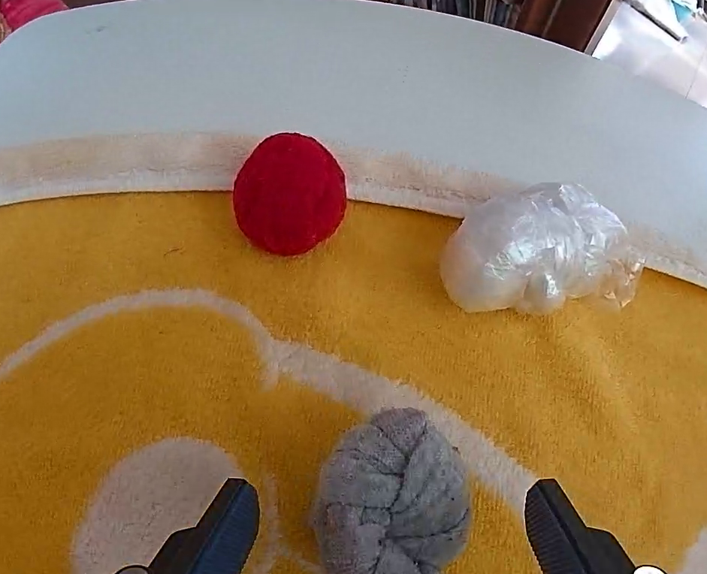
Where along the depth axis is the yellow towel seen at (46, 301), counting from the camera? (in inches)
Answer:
6.1 inches
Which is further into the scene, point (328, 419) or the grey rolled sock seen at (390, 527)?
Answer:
point (328, 419)
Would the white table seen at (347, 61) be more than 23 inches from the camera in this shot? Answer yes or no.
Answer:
no
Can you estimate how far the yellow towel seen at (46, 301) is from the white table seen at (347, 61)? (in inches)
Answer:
7.9 inches
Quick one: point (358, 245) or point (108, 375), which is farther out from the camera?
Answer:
point (358, 245)
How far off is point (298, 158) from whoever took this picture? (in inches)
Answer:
5.9 inches
